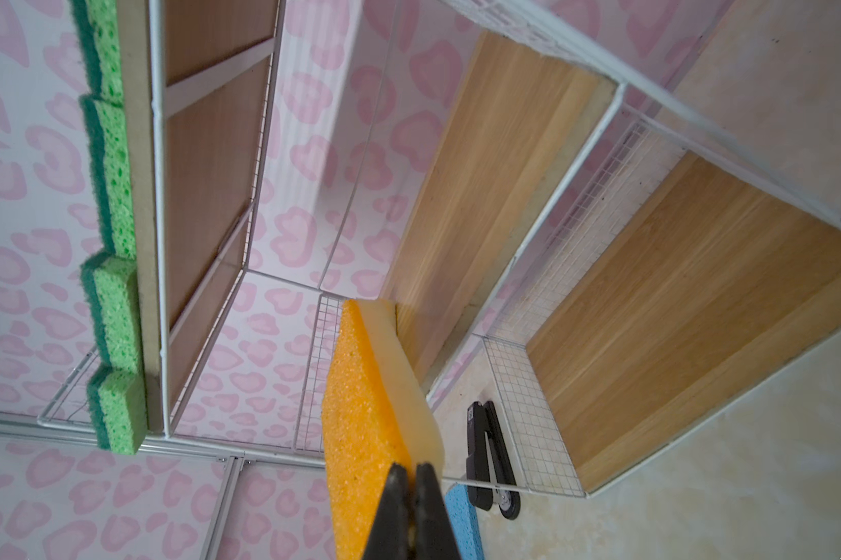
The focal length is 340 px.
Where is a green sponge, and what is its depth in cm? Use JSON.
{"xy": [106, 271], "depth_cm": 16.5}
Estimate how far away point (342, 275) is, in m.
0.568
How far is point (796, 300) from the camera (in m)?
0.242
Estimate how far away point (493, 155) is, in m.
0.201
